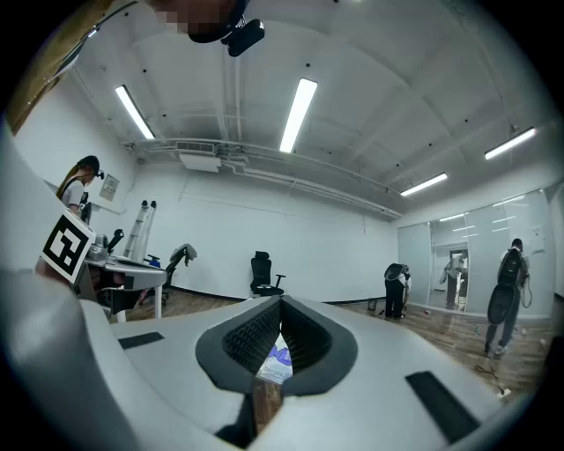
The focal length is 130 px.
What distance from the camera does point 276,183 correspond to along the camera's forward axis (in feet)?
10.398

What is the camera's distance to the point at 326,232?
3247 millimetres

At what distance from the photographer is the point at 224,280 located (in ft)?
8.403

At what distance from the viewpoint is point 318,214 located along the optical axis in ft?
10.774

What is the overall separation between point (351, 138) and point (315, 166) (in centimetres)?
102.1

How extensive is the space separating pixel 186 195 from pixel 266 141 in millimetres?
2215

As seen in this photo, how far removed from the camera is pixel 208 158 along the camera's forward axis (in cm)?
226.4

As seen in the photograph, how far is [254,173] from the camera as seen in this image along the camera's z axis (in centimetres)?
261.5

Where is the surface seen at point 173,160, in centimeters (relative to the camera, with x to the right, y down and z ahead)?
(-279.8, -178.4, 262.8)

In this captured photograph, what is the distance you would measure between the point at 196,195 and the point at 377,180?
4.968 m

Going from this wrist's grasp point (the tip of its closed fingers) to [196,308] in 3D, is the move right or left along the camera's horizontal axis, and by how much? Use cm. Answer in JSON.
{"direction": "left", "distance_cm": 145.8}

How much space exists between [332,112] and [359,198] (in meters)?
2.022

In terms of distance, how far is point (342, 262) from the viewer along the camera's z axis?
3.211 meters

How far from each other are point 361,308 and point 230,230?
3.644 metres

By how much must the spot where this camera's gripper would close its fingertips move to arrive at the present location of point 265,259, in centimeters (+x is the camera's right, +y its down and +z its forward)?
(-33.7, 57.1, 265.4)

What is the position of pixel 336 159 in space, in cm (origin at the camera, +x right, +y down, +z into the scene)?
(136.6, -176.8, 299.1)

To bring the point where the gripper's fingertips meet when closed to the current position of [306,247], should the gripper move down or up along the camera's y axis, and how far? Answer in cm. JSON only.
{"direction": "down", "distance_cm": 35.1}

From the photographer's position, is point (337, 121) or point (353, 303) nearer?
point (337, 121)

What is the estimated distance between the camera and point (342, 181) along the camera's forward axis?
3.396 m

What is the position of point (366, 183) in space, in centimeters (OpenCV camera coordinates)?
(226.0, -124.5, 312.2)

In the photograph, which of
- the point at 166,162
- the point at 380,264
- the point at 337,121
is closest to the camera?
the point at 337,121

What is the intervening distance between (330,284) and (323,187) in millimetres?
2324

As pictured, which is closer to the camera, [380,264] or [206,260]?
[206,260]

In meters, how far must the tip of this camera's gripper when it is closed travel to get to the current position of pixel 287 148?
2.217

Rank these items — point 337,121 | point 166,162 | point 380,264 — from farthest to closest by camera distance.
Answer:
point 380,264, point 166,162, point 337,121

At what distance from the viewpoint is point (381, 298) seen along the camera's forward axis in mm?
3339
